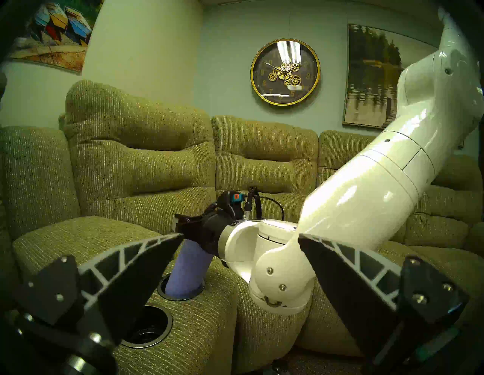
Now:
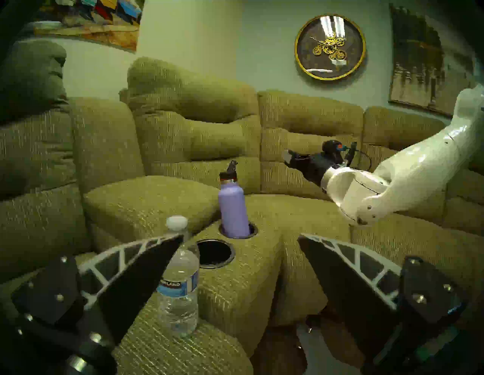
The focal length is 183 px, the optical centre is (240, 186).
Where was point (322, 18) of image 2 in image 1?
[279, 43]
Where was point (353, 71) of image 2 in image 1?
[308, 96]
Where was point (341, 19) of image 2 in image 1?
[297, 44]
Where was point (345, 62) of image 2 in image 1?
[300, 87]
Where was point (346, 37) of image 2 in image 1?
[302, 62]
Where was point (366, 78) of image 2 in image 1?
[320, 103]
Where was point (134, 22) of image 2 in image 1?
[82, 42]
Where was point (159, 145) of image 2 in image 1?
[94, 179]
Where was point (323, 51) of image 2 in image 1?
[279, 77]
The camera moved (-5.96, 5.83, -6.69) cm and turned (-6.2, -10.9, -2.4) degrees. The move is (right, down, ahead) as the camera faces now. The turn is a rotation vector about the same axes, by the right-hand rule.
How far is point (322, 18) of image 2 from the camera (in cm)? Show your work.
Same point in image 1: (279, 43)
Lens distortion: too large to triangulate
Depth by eye ≈ 128.1 cm
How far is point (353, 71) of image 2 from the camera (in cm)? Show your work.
Same point in image 1: (308, 96)
Lens distortion: too large to triangulate
Depth by eye ≈ 130.0 cm
